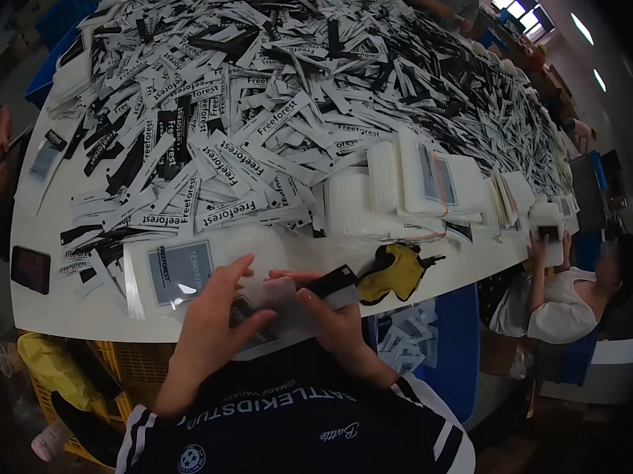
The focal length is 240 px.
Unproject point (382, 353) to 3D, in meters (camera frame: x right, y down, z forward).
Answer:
(0.242, 0.414, 0.777)

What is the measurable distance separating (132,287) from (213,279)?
0.199m

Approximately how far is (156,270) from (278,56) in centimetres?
42.8

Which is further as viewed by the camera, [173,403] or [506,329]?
[506,329]

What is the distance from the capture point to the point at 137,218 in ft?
0.975

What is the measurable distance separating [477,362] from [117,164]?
1.070 m

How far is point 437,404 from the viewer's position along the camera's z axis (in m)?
0.249

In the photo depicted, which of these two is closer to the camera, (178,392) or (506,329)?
(178,392)

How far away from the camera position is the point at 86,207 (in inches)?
11.09

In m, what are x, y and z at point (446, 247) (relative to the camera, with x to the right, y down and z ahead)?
(0.289, 0.024, 0.485)

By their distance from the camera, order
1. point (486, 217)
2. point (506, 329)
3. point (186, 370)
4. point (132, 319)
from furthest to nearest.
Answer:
point (506, 329) > point (486, 217) > point (132, 319) > point (186, 370)

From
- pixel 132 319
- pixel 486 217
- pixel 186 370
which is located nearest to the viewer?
pixel 186 370

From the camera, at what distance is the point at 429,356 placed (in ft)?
2.708

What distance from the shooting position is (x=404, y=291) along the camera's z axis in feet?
1.370

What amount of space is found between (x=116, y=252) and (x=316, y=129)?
0.388 meters

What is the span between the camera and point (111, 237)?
289 mm

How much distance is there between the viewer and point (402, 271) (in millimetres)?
410

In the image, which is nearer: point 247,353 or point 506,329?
point 247,353

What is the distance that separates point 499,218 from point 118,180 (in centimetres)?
69.5

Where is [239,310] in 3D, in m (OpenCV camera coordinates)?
(-0.090, 0.088, 0.269)

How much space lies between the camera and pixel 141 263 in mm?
298

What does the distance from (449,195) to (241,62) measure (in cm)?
43.2

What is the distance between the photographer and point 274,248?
13.38 inches
